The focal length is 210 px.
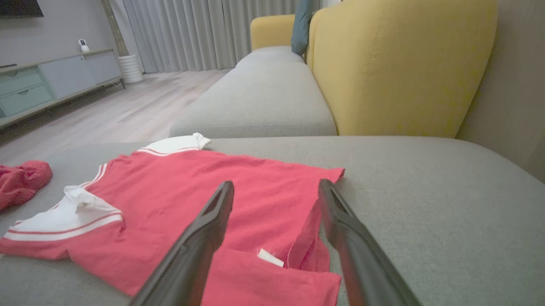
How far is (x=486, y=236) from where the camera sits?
0.769 feet

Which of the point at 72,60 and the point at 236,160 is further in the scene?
the point at 72,60

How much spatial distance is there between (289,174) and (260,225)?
10.4cm

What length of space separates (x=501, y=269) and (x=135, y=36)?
4.652 meters

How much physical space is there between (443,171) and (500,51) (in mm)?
374

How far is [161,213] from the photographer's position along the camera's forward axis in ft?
0.935

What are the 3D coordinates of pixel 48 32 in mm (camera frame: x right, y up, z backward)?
(-2406, 1481, -2076)

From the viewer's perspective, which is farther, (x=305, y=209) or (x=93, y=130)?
(x=93, y=130)

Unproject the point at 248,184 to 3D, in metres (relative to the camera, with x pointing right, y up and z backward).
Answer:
(-0.038, -0.022, -0.319)

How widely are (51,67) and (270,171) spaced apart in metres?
2.693

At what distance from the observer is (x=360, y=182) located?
1.045ft

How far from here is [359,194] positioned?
0.299 metres

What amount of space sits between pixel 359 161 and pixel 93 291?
0.403 metres

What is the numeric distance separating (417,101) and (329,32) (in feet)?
1.809

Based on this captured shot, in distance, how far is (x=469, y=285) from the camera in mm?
194

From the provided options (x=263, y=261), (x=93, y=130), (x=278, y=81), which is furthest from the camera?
(x=93, y=130)

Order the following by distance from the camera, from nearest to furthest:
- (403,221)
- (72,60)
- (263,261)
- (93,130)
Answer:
(263,261) < (403,221) < (93,130) < (72,60)

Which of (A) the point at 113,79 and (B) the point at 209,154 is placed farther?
(A) the point at 113,79

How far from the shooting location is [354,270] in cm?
6.6

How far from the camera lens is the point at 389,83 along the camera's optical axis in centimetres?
50.1

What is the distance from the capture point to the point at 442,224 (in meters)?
0.251

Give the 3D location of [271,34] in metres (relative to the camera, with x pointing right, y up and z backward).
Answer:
(-0.012, 1.609, -2.459)

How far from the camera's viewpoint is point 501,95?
0.447 meters
